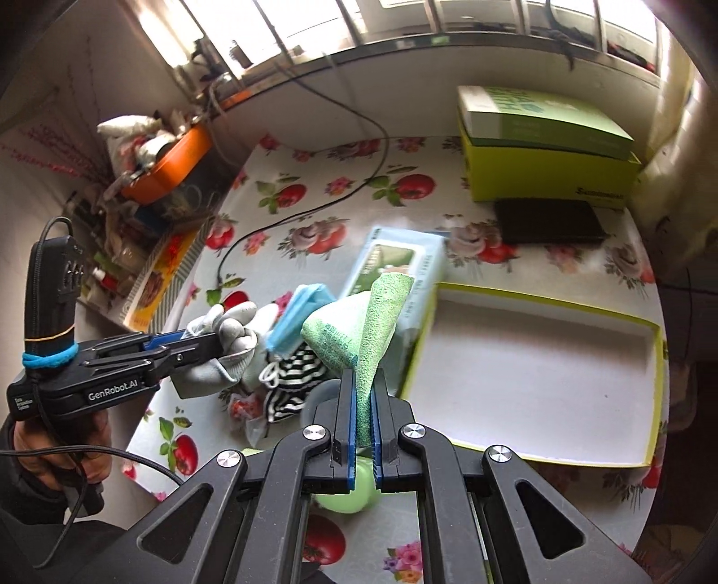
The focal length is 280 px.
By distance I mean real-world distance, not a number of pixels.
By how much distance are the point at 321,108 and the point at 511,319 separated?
510mm

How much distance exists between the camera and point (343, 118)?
466mm

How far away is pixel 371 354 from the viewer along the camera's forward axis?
12.4cm

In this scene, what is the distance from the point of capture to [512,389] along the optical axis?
0.23m

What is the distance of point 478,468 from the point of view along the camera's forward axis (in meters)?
0.06

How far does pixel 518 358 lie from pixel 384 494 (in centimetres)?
19.3

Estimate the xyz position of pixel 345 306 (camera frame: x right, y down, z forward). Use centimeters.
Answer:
(-0.7, 0.1, 15.1)

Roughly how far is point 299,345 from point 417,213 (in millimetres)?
252

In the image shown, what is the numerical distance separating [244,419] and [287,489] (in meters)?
0.29

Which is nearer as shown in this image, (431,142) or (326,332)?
(326,332)

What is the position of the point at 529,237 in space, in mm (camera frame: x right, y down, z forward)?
(219, -87, 297)

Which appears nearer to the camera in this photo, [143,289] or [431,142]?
[431,142]

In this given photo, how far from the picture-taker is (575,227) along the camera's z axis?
0.28 m

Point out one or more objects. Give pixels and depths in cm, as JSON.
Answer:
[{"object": "thin green cloth", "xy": [359, 324], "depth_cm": 14.2}, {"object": "green ball", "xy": [354, 502], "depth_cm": 18.3}, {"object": "glove", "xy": [234, 335], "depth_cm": 17.8}, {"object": "striped sock", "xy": [292, 377], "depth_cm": 27.2}]

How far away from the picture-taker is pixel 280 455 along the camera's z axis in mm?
66

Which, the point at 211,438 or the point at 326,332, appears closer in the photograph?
the point at 326,332

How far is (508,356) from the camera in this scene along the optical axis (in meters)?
0.25

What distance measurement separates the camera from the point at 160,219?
62.1cm
